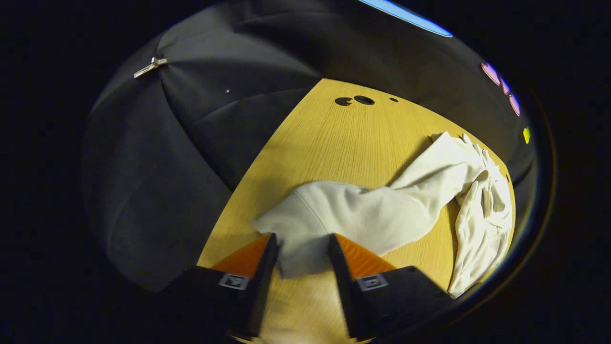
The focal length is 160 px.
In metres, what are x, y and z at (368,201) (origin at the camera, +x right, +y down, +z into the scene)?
(0.064, 0.030, 0.141)

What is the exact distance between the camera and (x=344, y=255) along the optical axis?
9.4 cm

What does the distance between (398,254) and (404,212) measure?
0.183 feet

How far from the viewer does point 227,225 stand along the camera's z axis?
14.9 cm

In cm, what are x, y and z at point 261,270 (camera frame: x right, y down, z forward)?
(-2.6, 6.7, 7.4)

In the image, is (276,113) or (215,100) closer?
(215,100)

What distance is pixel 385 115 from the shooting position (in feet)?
0.953

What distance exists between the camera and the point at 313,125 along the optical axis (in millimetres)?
251

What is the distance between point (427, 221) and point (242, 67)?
0.543 meters

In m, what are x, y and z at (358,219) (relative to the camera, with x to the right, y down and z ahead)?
(0.053, 0.049, 0.136)

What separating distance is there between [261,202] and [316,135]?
0.471 feet

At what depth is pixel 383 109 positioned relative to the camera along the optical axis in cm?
30.7

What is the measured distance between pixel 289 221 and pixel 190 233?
55.2 centimetres

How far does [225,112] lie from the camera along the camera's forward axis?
37.6 cm

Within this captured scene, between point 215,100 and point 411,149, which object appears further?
point 215,100

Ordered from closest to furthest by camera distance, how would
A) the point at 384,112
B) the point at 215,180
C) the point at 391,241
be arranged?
the point at 391,241, the point at 384,112, the point at 215,180

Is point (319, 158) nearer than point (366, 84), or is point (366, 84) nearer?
point (319, 158)

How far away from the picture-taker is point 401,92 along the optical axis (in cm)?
33.8

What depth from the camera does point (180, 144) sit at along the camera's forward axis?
0.343 meters

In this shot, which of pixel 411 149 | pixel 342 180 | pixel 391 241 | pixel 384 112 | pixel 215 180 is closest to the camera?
pixel 391 241

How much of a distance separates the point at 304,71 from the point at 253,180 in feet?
1.342

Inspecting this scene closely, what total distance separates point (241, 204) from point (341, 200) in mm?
113

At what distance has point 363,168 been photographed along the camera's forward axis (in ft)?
0.659
